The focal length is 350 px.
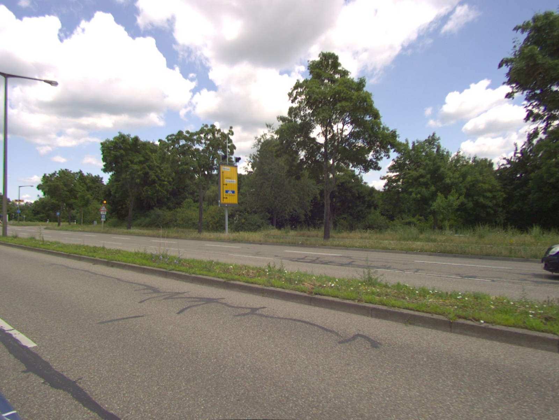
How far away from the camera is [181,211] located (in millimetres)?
43633

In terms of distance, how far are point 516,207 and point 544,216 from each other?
313 cm

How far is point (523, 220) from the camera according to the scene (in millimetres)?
36563

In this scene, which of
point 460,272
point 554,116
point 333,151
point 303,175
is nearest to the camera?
point 460,272

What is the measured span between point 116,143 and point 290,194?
1790 cm

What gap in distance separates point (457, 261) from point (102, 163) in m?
35.5

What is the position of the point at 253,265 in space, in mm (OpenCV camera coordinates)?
(-848, 1709, 10992)

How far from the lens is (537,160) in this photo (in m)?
36.5

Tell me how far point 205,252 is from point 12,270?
7.79 metres

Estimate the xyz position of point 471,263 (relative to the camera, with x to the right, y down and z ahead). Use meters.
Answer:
(7.12, 1.92, 13.51)

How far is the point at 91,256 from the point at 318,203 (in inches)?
1316

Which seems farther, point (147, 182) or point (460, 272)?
point (147, 182)

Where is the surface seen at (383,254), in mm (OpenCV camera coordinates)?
(5004, 2084, 17254)

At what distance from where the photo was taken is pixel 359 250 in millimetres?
18164

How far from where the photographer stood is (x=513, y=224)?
3680cm

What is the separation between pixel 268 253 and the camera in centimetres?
1656

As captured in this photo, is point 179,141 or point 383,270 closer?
point 383,270

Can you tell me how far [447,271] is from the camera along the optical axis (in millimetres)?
10595

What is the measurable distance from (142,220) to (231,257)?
1432 inches

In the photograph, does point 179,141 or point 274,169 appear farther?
point 274,169

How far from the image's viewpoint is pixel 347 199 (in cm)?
4140

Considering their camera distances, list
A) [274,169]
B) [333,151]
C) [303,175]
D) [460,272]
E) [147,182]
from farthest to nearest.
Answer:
1. [147,182]
2. [274,169]
3. [303,175]
4. [333,151]
5. [460,272]

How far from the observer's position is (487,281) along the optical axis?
8655mm
